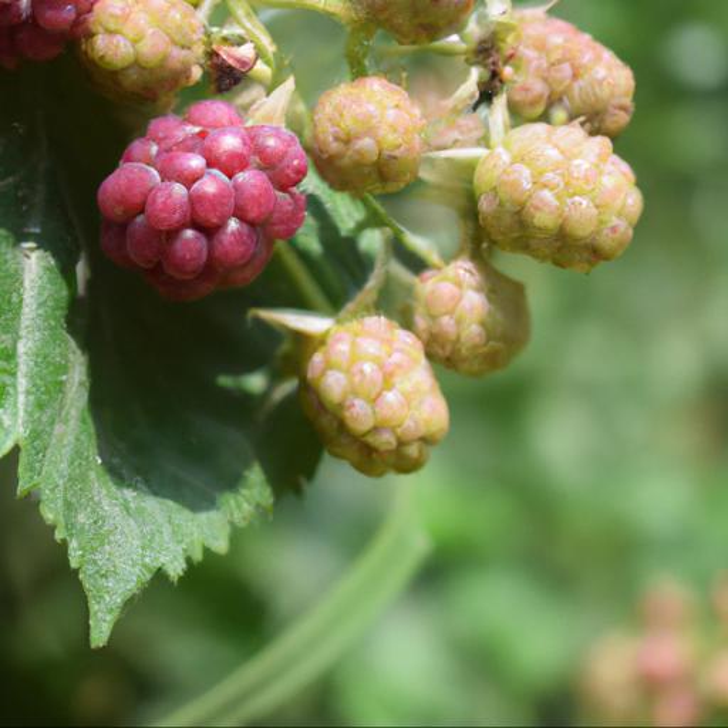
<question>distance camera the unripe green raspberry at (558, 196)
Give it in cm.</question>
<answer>17.7 cm.</answer>
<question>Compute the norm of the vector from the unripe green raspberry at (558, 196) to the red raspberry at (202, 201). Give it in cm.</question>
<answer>Somewhere around 2.9 cm.</answer>
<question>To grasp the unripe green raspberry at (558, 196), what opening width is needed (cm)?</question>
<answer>1.1 cm</answer>
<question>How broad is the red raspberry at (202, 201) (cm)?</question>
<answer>Something like 1.8 cm.</answer>
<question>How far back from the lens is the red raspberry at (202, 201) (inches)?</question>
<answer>Roughly 6.8 in from the viewpoint.</answer>
